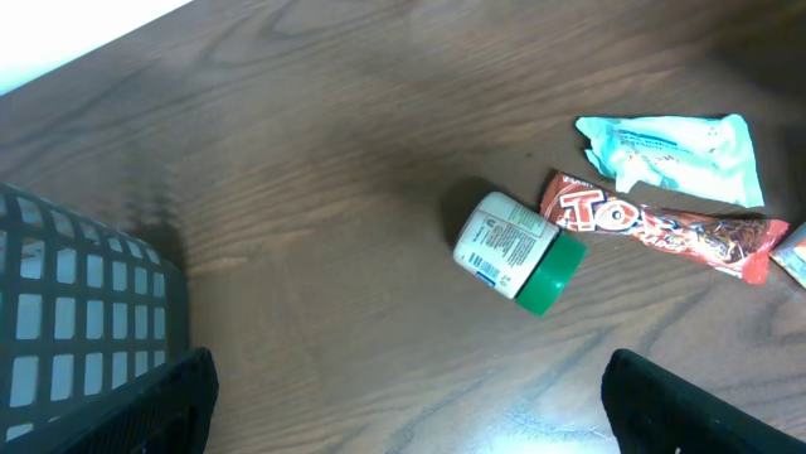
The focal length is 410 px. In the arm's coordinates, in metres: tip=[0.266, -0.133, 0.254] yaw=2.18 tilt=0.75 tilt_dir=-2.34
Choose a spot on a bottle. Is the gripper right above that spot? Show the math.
Bottle: at (518, 252)
Where the gripper would land: (457, 352)
Error right in the picture ≈ 0.047 m
Error up in the picture ≈ 0.069 m
Picture right, in the arm's axes = (cos(yaw), sin(yaw)) = (cos(2.18), sin(2.18)) = (-0.572, 0.820)
Picture up, in the arm's axes = (-sin(yaw), cos(yaw)) = (-0.820, -0.572)
Move = error right * picture right + error up * picture up = 0.047 * (-0.572, 0.820) + 0.069 * (-0.820, -0.572) = (-0.083, -0.001) m
Target = tip + move = (0.266, -0.133) + (-0.083, -0.001) = (0.183, -0.134) m
Length of the move = sqrt((-0.083)^2 + (-0.001)^2) = 0.083 m
Lined up (within 0.02 m)? 0.083 >= 0.02, so no
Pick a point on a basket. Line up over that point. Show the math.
Basket: at (76, 315)
Where the gripper would land: (457, 352)
Error right in the picture ≈ -0.241 m
Error up in the picture ≈ 0.020 m
Picture right, in the arm's axes = (cos(yaw), sin(yaw)) = (cos(2.18), sin(2.18)) = (-0.572, 0.820)
Picture up, in the arm's axes = (-sin(yaw), cos(yaw)) = (-0.820, -0.572)
Move = error right * picture right + error up * picture up = -0.241 * (-0.572, 0.820) + 0.020 * (-0.820, -0.572) = (0.121, -0.209) m
Target = tip + move = (0.266, -0.133) + (0.121, -0.209) = (0.387, -0.342) m
Length of the move = sqrt(0.121^2 + (-0.209)^2) = 0.241 m
Lined up before the move (within 0.02 m)? 0.241 >= 0.02, so no
